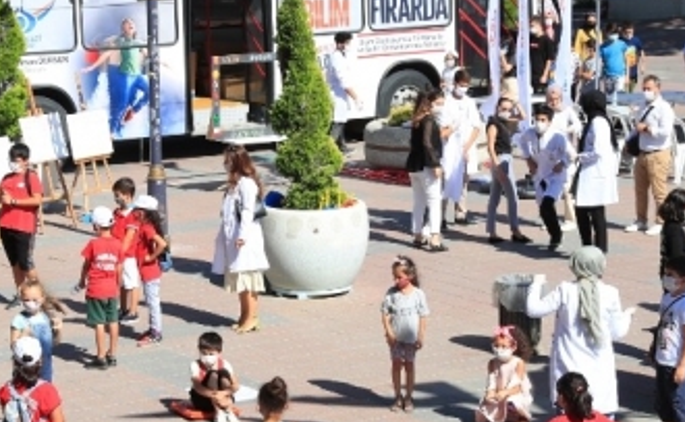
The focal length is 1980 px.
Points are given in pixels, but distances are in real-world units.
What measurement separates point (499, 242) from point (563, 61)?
15.0ft

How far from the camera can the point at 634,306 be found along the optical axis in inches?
693

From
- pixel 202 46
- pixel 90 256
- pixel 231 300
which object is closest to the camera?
pixel 90 256

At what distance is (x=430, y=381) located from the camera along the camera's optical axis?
1539cm

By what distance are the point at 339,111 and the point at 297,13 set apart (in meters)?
7.06

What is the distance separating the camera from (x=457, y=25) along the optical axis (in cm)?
2899

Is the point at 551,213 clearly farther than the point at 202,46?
No

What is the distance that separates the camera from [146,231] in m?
16.2

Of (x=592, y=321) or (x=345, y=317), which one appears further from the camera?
(x=345, y=317)

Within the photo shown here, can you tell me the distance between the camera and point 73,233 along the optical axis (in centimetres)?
2132

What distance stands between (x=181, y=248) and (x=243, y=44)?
7.19m

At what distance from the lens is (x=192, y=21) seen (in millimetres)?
26624

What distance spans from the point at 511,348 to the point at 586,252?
48.0 inches

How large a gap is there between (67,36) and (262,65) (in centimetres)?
284

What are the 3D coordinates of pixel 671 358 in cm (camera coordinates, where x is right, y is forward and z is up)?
(217, 1317, -98)

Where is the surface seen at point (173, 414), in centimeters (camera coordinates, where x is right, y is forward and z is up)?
(-124, 1449, -149)

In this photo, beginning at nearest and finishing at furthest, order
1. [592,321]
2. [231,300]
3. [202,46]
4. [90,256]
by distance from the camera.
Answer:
[592,321], [90,256], [231,300], [202,46]

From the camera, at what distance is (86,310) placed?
53.6 feet

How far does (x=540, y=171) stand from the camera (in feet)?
63.9

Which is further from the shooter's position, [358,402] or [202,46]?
[202,46]

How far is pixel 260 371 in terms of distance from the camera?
15719mm

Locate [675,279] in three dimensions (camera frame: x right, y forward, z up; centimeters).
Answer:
(219, 1314, -45)

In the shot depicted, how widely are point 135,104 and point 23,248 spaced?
874 centimetres
